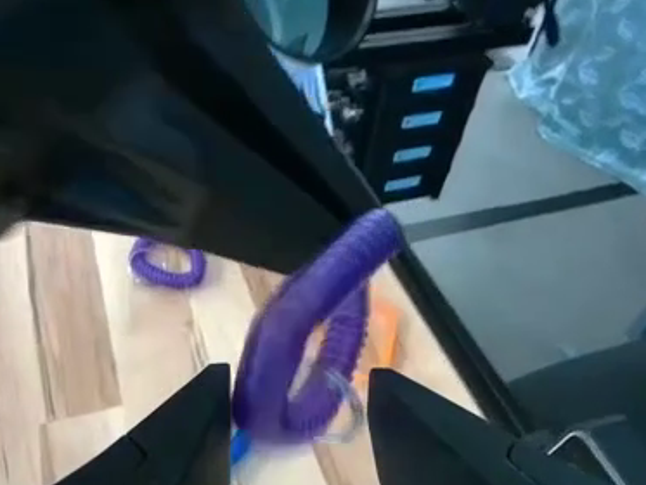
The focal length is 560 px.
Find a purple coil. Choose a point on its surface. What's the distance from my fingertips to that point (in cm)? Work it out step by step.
Where the fingertips would meet: pixel (299, 401), depth ≈ 11.0 cm
Purple coil: pixel (323, 295), depth ≈ 9.2 cm
Ahead = object depth - fingertip depth = 9.2 - 11.0 = -1.8 cm
Right of the fingertips ≈ 0.2 cm
Down from the fingertips ≈ -2.0 cm
Total distance = √(ahead² + right² + down²) = √((-1.8)² + 0.2² + (-2.0)²) = 2.7 cm
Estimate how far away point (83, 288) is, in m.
0.354
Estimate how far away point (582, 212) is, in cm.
176.9
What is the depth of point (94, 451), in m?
0.283
